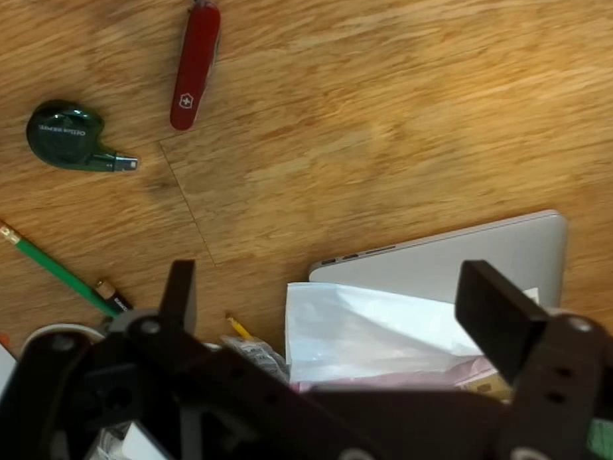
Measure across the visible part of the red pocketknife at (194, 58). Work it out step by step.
Actual span ≈ 2.2 cm
Endpoints: (179, 56), (213, 62)
Apparent span = √((213 − 179)² + (62 − 56)²) = 35 px
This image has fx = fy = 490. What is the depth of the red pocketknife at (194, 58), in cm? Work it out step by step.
Distance = focal length × actual span / apparent span = 490 × 2.2 / 35 = 30.8 cm
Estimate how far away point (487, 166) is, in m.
0.384
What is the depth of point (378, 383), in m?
0.466
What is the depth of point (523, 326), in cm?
12.5
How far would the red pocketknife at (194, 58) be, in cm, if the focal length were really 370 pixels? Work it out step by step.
Distance = focal length × actual span / apparent span = 370 × 2.2 / 35 = 23.3 cm
